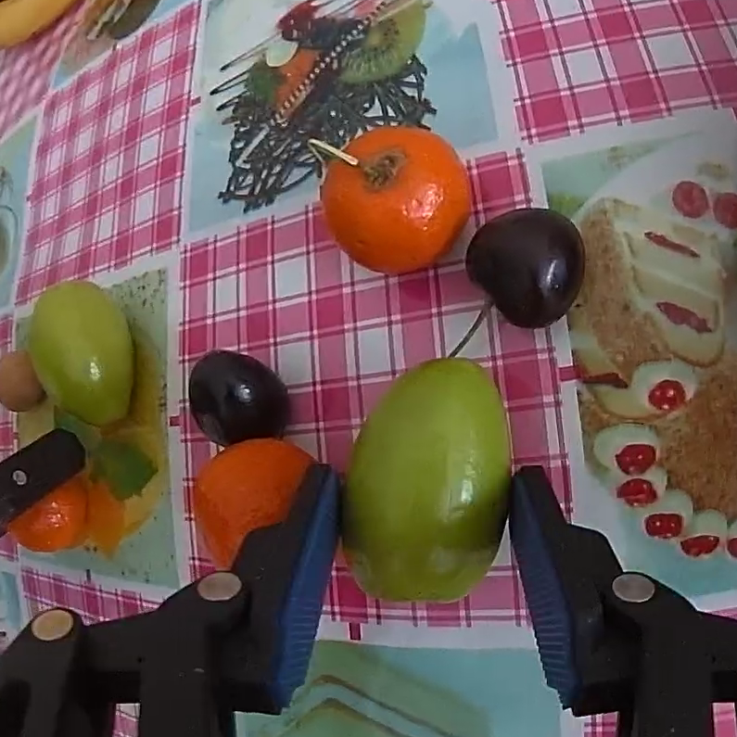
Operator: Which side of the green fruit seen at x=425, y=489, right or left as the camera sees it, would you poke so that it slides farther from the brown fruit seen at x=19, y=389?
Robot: left
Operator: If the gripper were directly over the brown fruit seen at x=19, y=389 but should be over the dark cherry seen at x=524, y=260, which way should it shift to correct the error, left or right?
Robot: right
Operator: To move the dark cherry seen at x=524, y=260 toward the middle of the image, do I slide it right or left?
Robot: left
